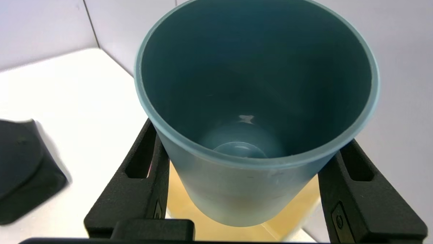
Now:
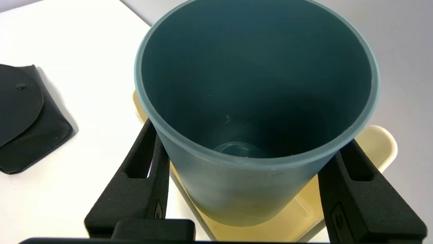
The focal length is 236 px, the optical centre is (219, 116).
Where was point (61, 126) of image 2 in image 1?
[56, 177]
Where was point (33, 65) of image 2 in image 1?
[32, 120]
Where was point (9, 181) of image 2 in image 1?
[0, 233]
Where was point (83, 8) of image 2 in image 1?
[80, 67]
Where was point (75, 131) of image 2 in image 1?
[69, 183]
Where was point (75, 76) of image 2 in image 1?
[71, 130]
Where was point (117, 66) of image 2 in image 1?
[110, 120]
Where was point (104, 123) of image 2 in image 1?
[97, 174]
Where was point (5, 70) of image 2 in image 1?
[7, 126]
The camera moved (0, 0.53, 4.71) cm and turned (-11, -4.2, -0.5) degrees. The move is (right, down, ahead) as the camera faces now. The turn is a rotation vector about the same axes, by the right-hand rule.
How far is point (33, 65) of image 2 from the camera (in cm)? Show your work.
In image 1: (32, 120)
Lens distortion: small
Corrected for the turn = (32, 120) rotated by (11, 4.2, 0.5) degrees = (56, 74)
Disparity in x = 56 - 33 = 23 px
Pixels from centre = 56 - 219 = -163 px
Depth = (focal length * move right - pixels from centre * move ahead) / disparity = (236 * 0 - (-163) * 4.71) / 23 = (0 - (-767.73)) / 23 = 767.73 / 23 = 33.4 cm
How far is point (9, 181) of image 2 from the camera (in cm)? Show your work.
In image 1: (0, 233)
Lens distortion: small
Corrected for the turn = (0, 233) rotated by (11, 4.2, 0.5) degrees = (43, 174)
Disparity in x = 43 - 9 = 34 px
Pixels from centre = 43 - 219 = -176 px
Depth = (focal length * move right - pixels from centre * move ahead) / disparity = (236 * 0 - (-176) * 4.71) / 34 = (0 - (-828.96)) / 34 = 828.96 / 34 = 24.4 cm
